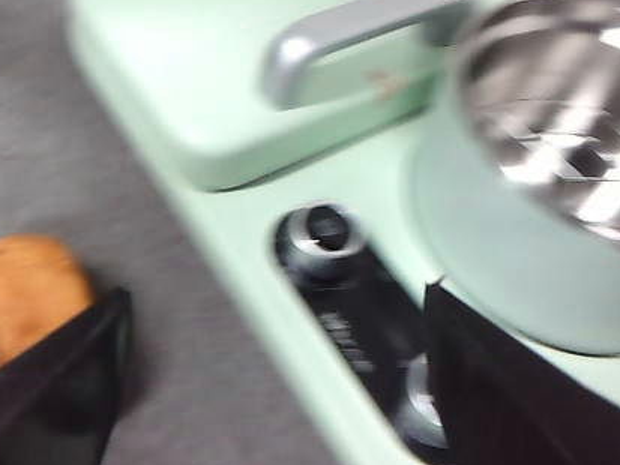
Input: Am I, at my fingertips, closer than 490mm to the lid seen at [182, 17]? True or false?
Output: true
